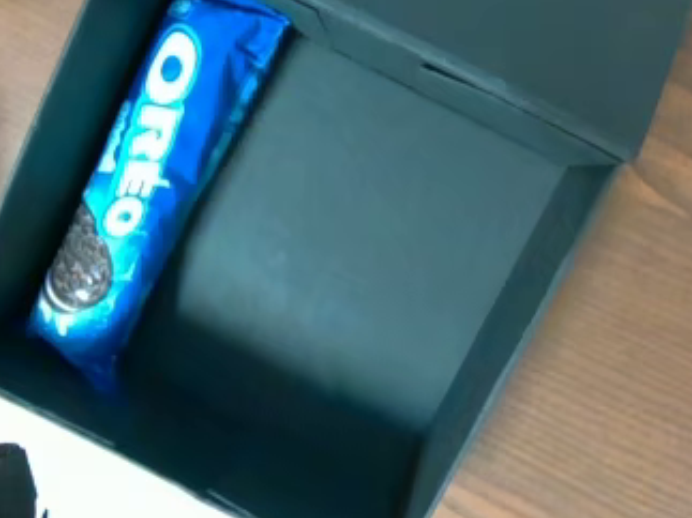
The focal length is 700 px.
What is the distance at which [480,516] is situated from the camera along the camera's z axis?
33.7 centimetres

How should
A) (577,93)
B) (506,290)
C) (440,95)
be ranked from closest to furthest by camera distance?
(577,93), (440,95), (506,290)

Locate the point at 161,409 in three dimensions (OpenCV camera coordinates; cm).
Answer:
(-8.2, 6.7, 31.3)

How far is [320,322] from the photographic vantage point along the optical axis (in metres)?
0.330

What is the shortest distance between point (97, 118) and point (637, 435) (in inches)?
11.06

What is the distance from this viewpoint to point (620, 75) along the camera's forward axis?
0.780ft

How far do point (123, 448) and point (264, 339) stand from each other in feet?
0.286

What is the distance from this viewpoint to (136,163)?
28.7cm

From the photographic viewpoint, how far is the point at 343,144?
0.317m

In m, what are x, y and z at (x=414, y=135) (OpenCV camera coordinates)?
(0.031, -0.056, 0.314)

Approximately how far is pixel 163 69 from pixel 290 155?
0.068 meters

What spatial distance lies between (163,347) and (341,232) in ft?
0.337

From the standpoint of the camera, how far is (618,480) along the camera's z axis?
328mm

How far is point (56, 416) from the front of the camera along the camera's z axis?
26.7 centimetres

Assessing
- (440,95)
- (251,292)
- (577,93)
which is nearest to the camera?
(577,93)

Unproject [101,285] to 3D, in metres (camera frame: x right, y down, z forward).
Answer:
(-0.102, 0.011, 0.293)

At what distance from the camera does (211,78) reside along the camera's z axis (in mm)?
283

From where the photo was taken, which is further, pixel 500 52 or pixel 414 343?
pixel 414 343

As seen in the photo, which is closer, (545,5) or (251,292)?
(545,5)

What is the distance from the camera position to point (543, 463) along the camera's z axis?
0.330 metres

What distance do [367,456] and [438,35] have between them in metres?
0.199

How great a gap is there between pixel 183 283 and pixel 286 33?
126mm

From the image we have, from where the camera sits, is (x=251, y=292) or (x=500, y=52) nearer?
(x=500, y=52)
